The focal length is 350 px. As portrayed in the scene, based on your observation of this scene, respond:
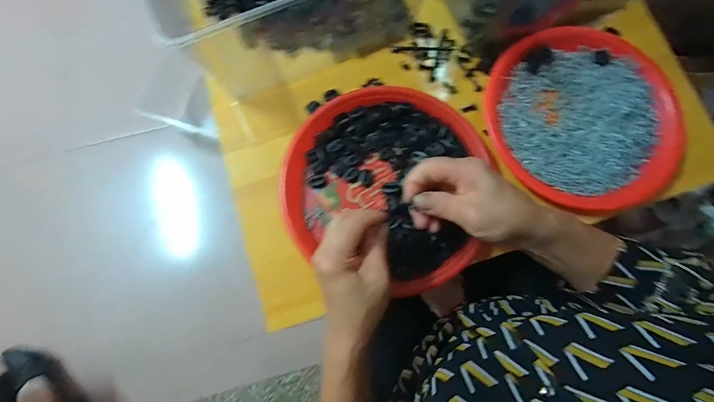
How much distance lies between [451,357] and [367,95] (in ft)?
0.976

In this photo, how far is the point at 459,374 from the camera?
0.278 metres

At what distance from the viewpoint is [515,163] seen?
16.15 inches

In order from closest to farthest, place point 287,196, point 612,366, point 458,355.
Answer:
1. point 612,366
2. point 458,355
3. point 287,196

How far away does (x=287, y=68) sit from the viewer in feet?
1.508

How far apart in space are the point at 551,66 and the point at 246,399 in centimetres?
91.8

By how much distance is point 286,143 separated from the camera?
437 mm

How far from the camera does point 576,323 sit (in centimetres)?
26.9

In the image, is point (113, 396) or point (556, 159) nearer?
point (556, 159)

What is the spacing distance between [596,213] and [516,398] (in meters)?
0.255

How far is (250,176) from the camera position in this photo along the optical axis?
1.405 ft

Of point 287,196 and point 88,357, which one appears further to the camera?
point 88,357

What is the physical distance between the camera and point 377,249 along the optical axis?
0.314 metres

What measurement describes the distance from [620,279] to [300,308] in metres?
0.307

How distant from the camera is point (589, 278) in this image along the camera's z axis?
32.6 centimetres

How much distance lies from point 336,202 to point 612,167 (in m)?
0.326

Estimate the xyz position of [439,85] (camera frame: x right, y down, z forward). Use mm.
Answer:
(106, -147, 453)

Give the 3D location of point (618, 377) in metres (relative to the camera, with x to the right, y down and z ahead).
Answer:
(0.170, 0.114, 0.229)

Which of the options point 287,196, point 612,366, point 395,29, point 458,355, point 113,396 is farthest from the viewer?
point 113,396

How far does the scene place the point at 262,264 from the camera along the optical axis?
15.44 inches

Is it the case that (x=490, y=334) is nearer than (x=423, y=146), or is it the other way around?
(x=490, y=334)

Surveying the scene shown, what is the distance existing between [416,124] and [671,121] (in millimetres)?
316

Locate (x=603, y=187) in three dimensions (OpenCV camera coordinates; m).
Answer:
(0.286, -0.016, 0.411)
